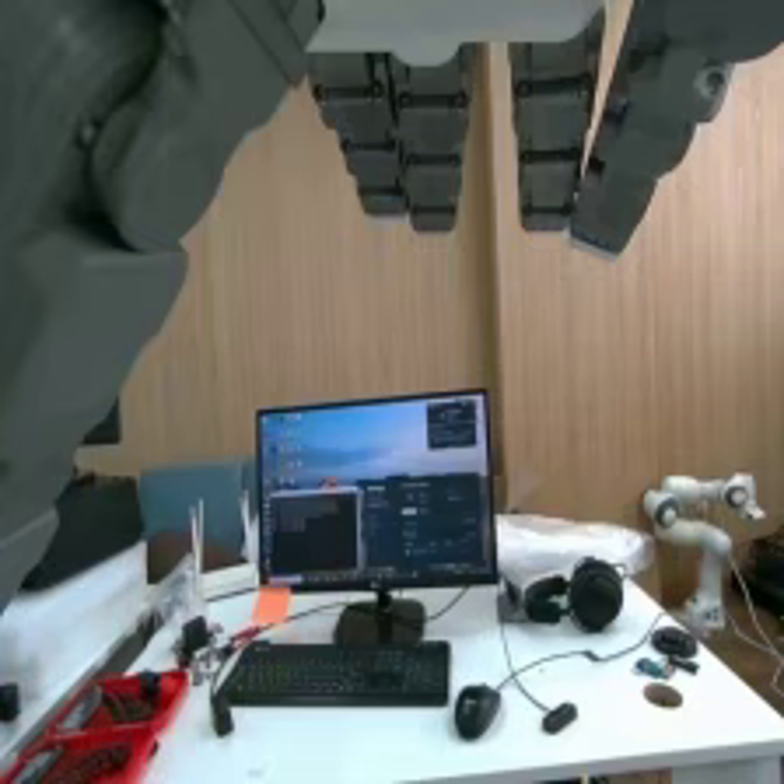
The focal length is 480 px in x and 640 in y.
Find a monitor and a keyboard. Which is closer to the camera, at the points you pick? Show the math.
Monitor: pixel (383, 495), depth ≈ 108.5 cm
Keyboard: pixel (316, 677), depth ≈ 92.3 cm
Comparison: 92.3 < 108.5
Closer to the camera: keyboard
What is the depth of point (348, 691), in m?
0.879
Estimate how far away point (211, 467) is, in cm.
255.8
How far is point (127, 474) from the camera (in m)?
2.903
